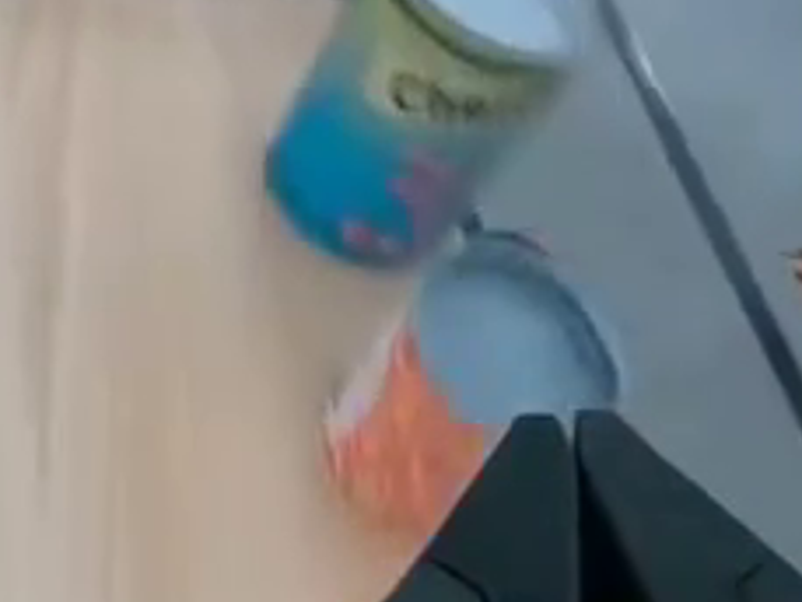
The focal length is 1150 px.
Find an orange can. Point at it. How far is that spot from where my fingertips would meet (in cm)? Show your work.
Where the fingertips would meet: at (556, 478), depth ≈ 10.9 cm
Orange can: at (492, 355), depth ≈ 28.9 cm
Forward = object depth - fingertip depth = 28.9 - 10.9 = 18.0 cm
Right of the fingertips ≈ 0.1 cm
Down from the fingertips ≈ 0.0 cm
Total distance = √(forward² + right² + down²) = √(18.0² + 0.1² + 0.0²) = 18.0 cm
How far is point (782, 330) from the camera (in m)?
2.060
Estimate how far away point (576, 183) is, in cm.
206.5
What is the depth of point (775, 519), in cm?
175.1
